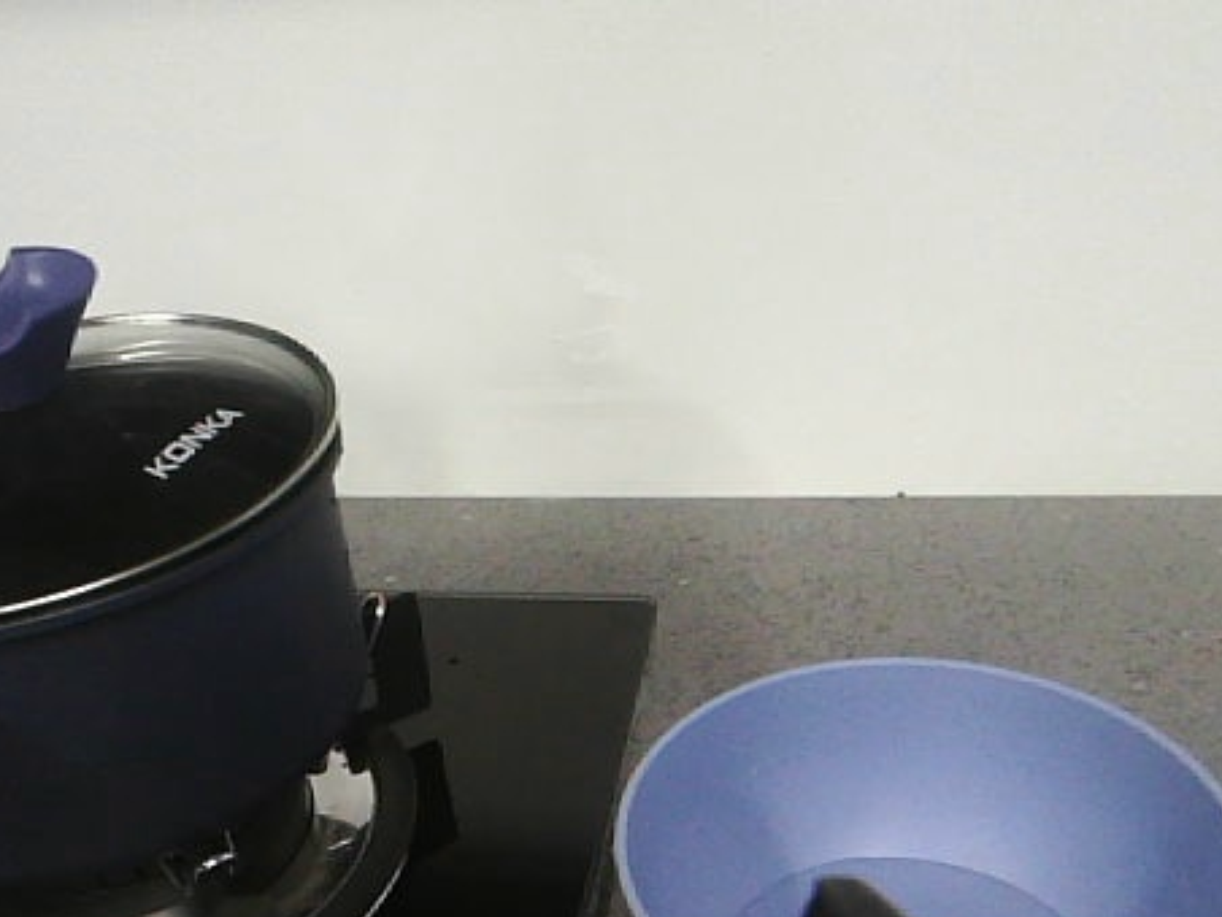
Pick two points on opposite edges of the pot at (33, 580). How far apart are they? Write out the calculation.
Physical size ≈ 17.2 cm
Opposite edges: (4, 884), (66, 248)
Apparent size = √((66 - 4)² + (884 - 248)²) = 639 px
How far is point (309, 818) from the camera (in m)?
0.433
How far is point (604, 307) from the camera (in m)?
0.602
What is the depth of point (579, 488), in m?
0.656
